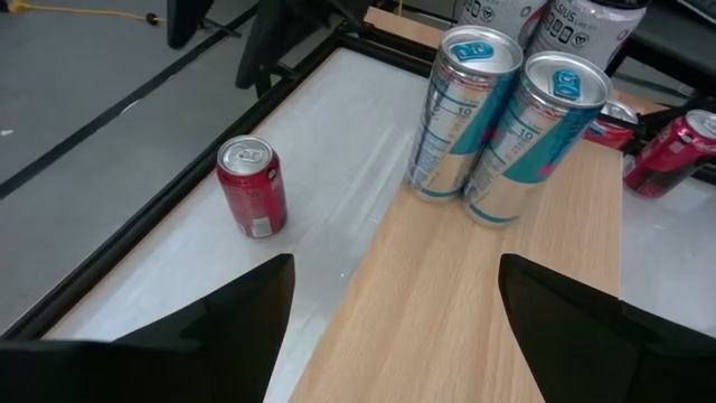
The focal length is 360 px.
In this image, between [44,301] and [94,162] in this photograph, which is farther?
[94,162]

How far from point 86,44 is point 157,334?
251.4cm

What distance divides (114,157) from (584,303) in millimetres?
1828

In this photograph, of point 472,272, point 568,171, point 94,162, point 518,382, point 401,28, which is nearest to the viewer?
point 518,382

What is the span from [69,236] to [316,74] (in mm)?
1231

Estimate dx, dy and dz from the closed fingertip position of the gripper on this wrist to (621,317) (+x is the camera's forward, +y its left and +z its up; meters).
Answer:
(-0.043, -0.038, -0.002)

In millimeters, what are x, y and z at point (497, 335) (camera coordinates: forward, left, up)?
(254, -96, -92)

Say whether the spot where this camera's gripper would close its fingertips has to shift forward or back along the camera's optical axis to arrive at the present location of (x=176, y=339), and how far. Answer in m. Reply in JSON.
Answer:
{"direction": "back", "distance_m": 0.051}

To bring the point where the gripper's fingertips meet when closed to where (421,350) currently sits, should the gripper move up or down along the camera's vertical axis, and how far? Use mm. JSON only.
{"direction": "down", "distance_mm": 80}

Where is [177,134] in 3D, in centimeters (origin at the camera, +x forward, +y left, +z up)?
(162.1, 82.8, 31.4)

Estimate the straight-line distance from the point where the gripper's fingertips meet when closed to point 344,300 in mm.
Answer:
160

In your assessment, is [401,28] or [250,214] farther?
[401,28]

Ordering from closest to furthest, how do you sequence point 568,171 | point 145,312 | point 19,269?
point 568,171, point 145,312, point 19,269

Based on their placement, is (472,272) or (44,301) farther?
(44,301)

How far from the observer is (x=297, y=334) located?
1.262ft

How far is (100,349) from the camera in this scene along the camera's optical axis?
0.04 metres

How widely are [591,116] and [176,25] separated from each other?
29.4 centimetres

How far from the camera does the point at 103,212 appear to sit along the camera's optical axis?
137.2 centimetres

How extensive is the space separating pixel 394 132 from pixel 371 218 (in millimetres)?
168

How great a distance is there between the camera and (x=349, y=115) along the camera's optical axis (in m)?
0.59

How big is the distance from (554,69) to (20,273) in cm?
164.1

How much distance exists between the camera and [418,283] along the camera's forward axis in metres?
0.27

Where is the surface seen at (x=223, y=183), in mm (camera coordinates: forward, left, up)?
(363, 139, 22)

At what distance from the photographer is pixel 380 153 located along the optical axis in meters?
0.54

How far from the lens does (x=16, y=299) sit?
1161 millimetres

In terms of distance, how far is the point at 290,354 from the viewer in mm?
372

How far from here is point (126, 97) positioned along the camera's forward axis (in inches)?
67.93
